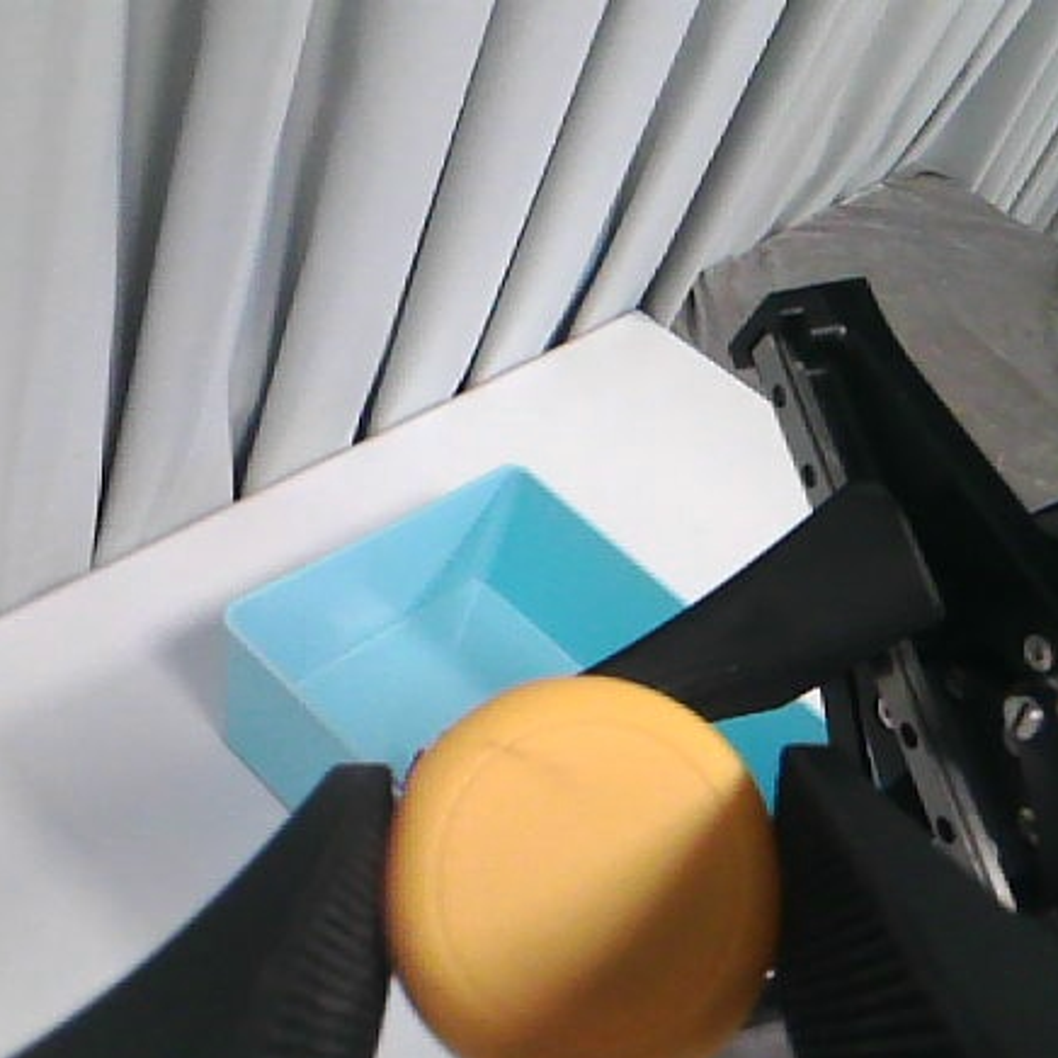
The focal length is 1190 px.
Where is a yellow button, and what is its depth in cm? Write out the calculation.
Position in the image: (586, 867)
Edge pixels: (389, 891), (777, 891)
Size in the image = 777 − 389 = 388 px
Real size ≈ 3.5 cm
Depth = focal length × real size / size in the image = 1190 × 3.5 / 388 = 10.7 cm
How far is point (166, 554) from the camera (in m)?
0.759
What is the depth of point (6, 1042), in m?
0.536
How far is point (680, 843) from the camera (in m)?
0.109
